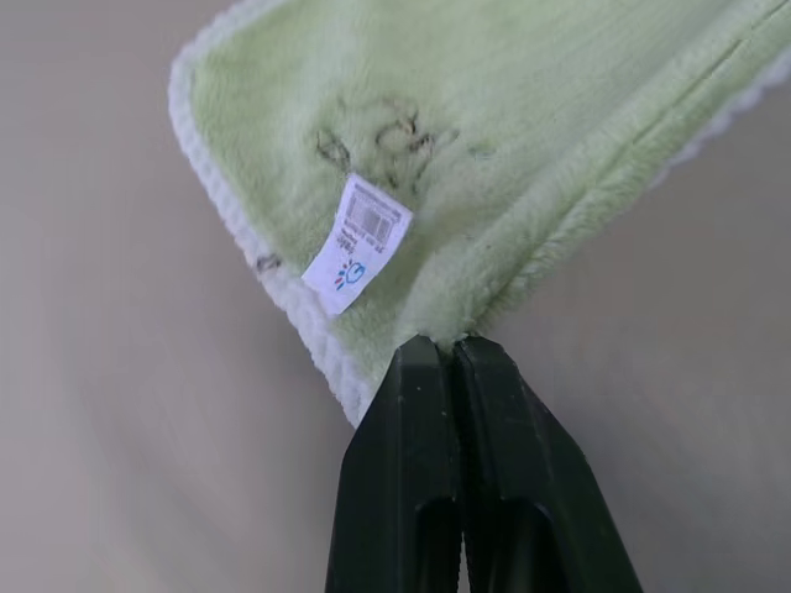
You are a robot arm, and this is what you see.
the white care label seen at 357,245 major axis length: 3 centimeters
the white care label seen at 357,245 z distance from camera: 12 centimeters
